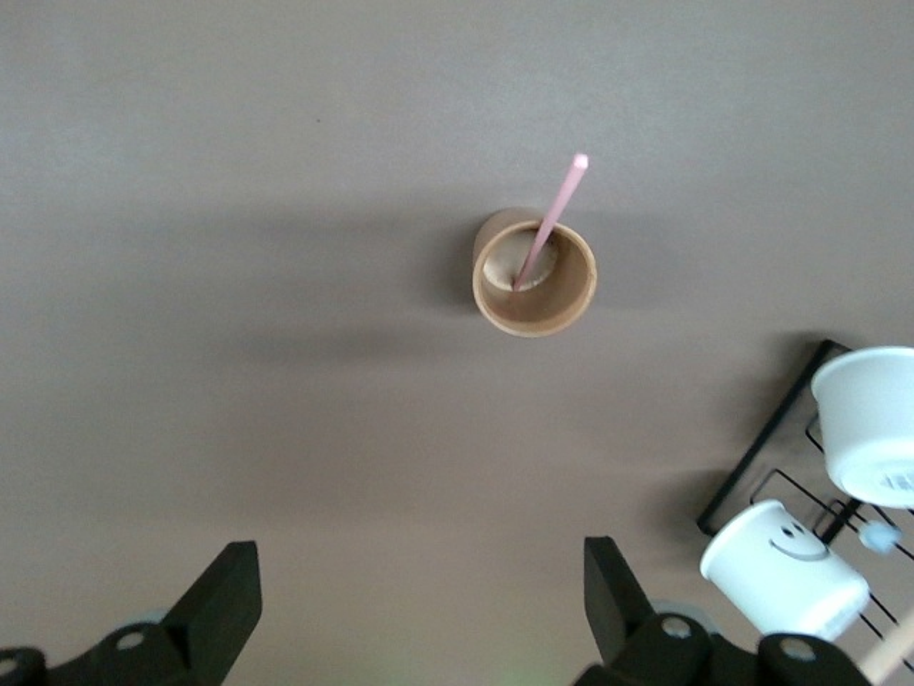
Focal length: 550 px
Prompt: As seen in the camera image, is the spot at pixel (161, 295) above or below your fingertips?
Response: In the camera image, the spot at pixel (161, 295) is above the fingertips.

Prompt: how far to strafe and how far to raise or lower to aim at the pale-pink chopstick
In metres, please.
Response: The in-plane displacement between the gripper axis and the pale-pink chopstick amounts to 0.071 m to the right and 0.126 m up.

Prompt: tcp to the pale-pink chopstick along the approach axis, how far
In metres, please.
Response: The fingertips would come level with the pale-pink chopstick after a forward move of 0.164 m.

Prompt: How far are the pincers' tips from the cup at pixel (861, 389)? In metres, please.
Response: Distance from the fingertips to the cup at pixel (861, 389): 0.389 m.

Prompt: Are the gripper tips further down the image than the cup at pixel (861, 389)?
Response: Yes.

